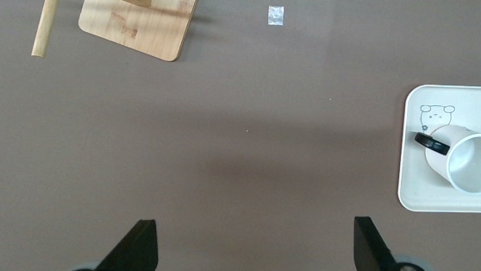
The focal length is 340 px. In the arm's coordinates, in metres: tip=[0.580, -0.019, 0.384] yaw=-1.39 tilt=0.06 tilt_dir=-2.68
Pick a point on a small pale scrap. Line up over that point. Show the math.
Small pale scrap: at (274, 11)
Going straight down, the gripper lands at: (268, 104)
Gap right in the image ≈ 0.012 m
Gap up in the image ≈ 0.148 m
Image right, in the arm's axes = (cos(yaw), sin(yaw)) = (cos(-1.39), sin(-1.39)) = (0.180, -0.984)
Image up, in the arm's axes = (-sin(yaw), cos(yaw)) = (0.984, 0.180)
Move = gap right × image right + gap up × image up = 0.012 × (0.180, -0.984) + 0.148 × (0.984, 0.180) = (0.148, 0.015) m
Goal = tip + move = (0.580, -0.019) + (0.148, 0.015) = (0.728, -0.004) m
Length of the move = √(0.148² + 0.015²) = 0.149 m
Lined up already (within 0.02 m)? 0.149 ≥ 0.02, so no
